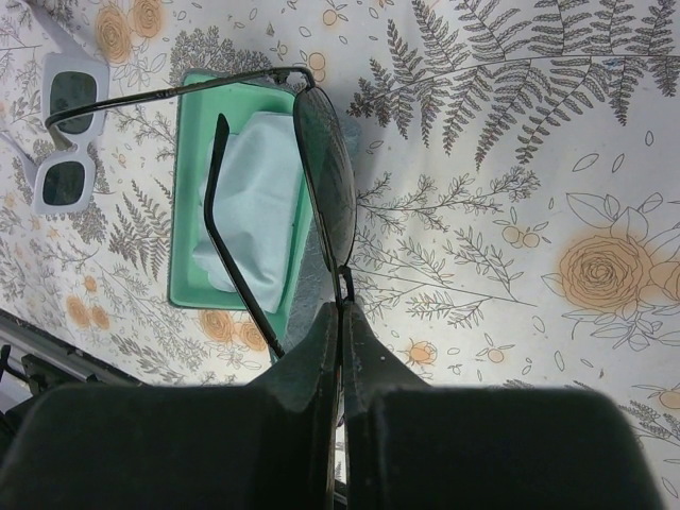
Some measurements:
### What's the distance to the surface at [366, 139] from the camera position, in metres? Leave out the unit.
0.246

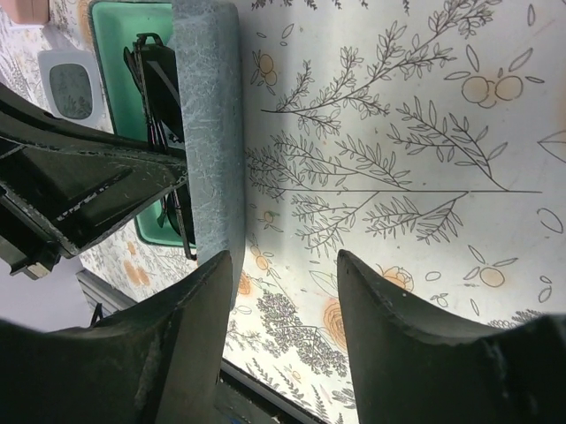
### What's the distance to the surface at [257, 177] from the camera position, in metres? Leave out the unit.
0.222

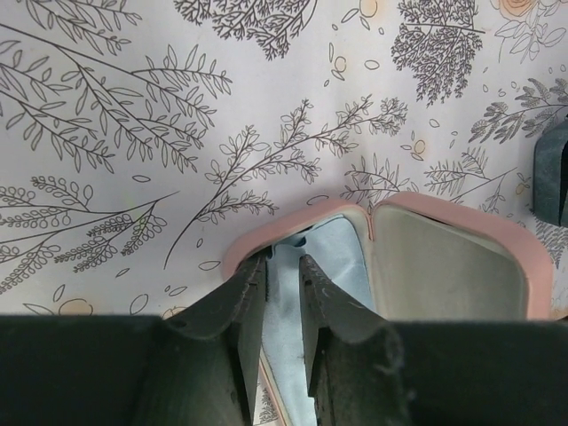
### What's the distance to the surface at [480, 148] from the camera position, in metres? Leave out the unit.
0.200

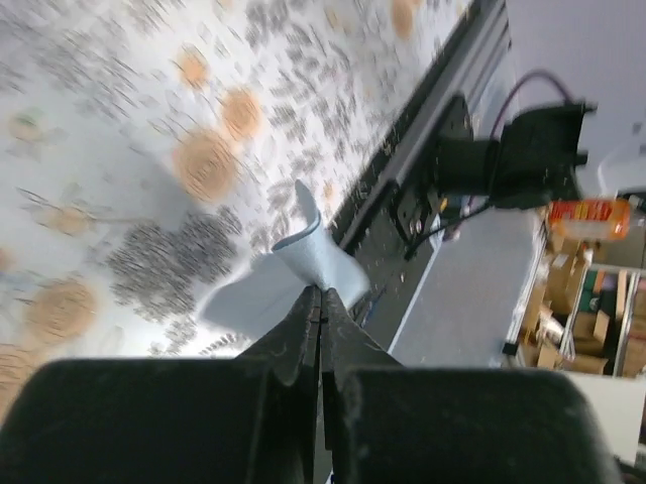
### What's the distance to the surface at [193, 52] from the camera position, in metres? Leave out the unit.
0.217

